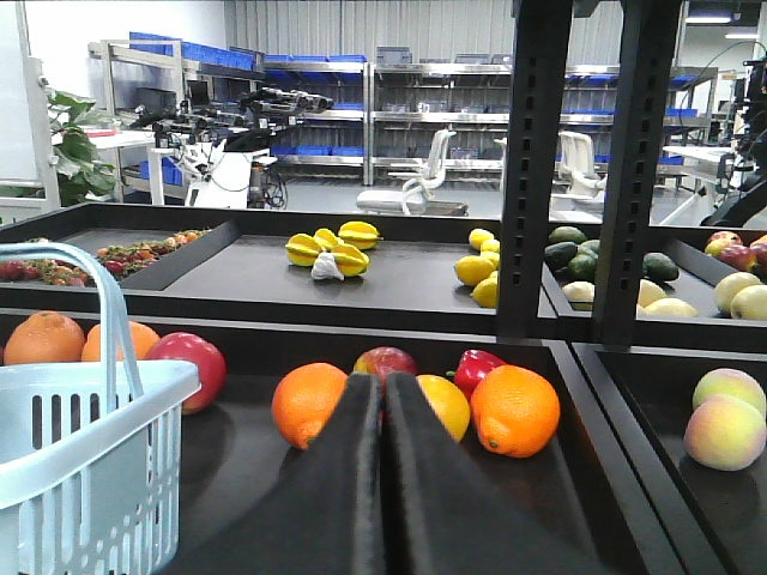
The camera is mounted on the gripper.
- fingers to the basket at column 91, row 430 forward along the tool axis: 18.2cm
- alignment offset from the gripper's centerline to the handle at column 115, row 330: 17.5cm to the left / 11.1cm down
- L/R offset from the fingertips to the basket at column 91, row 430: 16.2cm to the left
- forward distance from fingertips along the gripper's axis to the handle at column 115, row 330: 25.6cm
